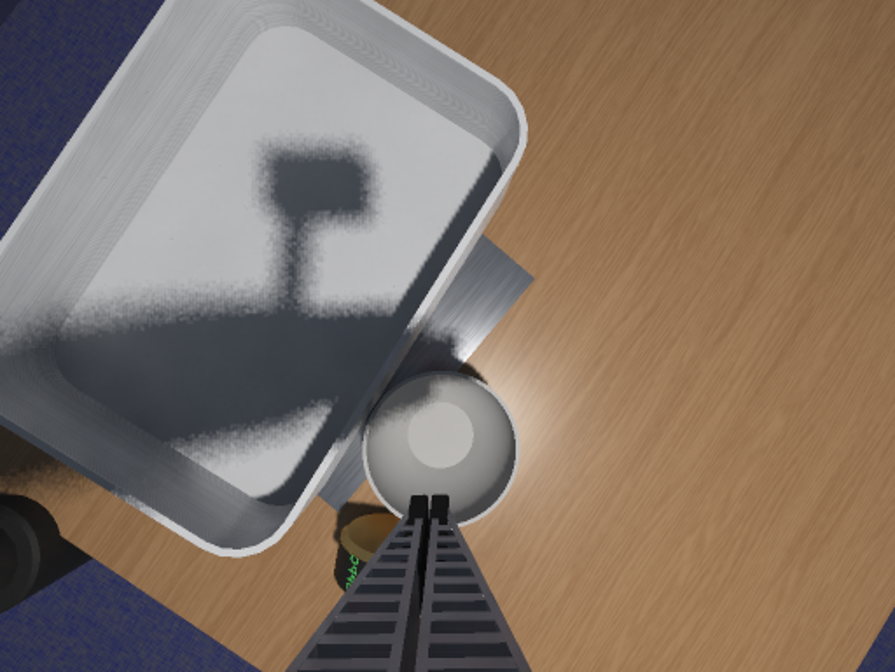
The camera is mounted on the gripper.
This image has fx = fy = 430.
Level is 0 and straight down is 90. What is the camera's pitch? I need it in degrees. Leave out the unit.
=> 87
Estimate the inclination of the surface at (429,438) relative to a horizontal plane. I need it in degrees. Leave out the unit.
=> 0
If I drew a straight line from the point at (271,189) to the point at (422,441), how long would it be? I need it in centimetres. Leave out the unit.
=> 25.0
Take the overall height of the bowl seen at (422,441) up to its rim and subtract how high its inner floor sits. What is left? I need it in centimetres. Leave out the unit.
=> 5.3
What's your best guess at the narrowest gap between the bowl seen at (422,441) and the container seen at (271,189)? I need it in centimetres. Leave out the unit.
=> 0.4
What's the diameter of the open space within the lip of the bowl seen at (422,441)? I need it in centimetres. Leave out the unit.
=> 10.8
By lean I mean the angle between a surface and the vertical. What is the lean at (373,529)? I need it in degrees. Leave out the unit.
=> 0
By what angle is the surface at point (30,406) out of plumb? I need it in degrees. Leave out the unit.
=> 0
